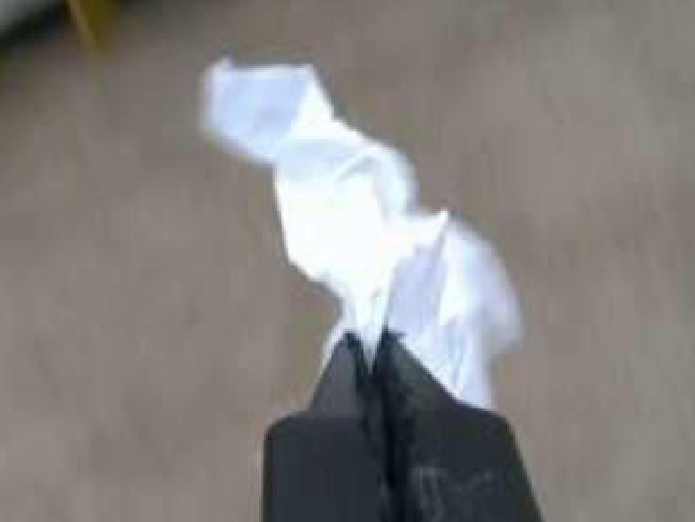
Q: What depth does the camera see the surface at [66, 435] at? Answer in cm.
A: 81.3 centimetres.
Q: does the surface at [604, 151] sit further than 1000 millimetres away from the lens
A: No
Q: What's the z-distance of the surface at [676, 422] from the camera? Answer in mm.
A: It's about 565 millimetres away.
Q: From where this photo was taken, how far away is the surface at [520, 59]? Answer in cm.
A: It's roughly 100.9 centimetres from the lens.
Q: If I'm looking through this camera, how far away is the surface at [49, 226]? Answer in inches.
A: About 46.9 inches from the camera.
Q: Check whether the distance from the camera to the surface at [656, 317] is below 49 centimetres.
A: No
